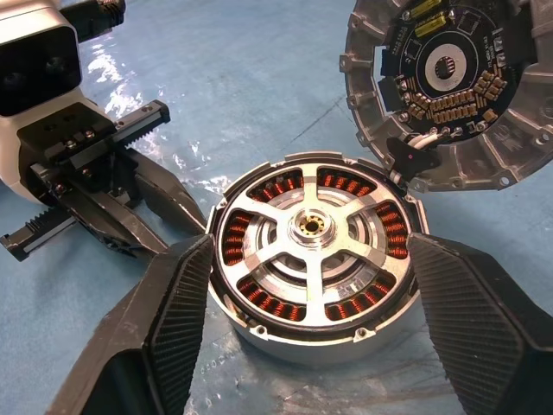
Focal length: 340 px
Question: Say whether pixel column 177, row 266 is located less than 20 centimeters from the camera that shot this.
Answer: yes

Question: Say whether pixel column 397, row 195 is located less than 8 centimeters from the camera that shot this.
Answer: no

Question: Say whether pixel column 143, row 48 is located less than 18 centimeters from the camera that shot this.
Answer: no

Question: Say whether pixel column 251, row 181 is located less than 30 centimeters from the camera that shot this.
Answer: yes

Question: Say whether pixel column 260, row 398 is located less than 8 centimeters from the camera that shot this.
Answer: no

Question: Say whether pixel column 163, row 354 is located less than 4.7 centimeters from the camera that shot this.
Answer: no

